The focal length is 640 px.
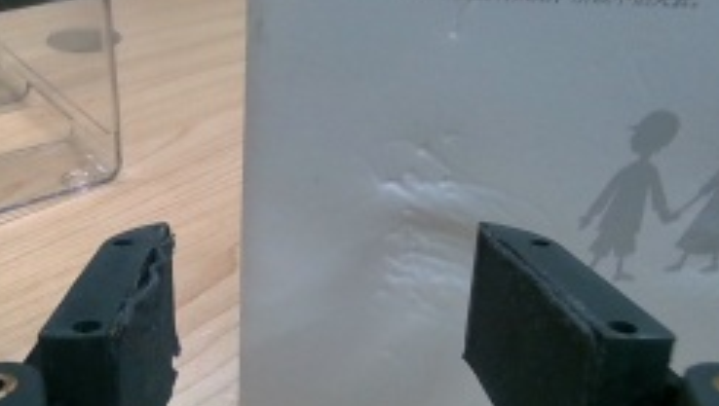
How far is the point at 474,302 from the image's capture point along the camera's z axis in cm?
10.4

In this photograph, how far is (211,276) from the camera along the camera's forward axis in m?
0.245

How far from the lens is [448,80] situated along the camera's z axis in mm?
107

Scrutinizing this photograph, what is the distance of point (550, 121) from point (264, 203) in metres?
0.052

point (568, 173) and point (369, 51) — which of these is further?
point (568, 173)

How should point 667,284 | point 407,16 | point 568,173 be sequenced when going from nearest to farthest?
point 407,16, point 568,173, point 667,284

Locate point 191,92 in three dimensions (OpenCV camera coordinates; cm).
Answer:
(-10.3, -6.8, 38.0)

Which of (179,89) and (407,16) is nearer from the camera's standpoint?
(407,16)

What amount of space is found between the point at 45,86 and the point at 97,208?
0.286 feet

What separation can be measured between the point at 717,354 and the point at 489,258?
0.098 metres

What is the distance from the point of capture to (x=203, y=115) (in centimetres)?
35.7

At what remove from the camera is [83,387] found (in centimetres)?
6.7

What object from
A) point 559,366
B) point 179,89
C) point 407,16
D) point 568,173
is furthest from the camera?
point 179,89

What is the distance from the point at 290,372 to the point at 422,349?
0.032 meters

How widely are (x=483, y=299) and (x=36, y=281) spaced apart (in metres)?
0.190

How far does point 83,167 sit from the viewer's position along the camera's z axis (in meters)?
0.288

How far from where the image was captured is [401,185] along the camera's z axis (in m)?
0.119

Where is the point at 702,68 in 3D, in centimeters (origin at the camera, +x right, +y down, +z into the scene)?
(5.6, -2.2, 11.5)

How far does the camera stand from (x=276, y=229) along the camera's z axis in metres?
0.120

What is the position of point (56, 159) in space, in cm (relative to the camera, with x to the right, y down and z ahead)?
(-14.7, -2.2, 29.2)

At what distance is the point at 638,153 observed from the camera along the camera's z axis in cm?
12.5

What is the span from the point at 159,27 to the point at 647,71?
42.0cm
